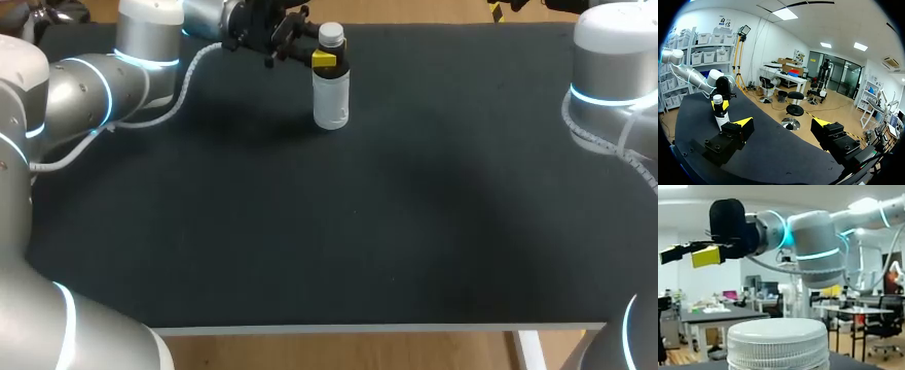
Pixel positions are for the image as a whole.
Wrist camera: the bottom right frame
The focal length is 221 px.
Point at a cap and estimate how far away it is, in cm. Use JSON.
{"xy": [777, 352], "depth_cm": 8.3}
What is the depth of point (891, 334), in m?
2.809
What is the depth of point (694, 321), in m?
1.401
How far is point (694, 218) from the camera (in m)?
3.053
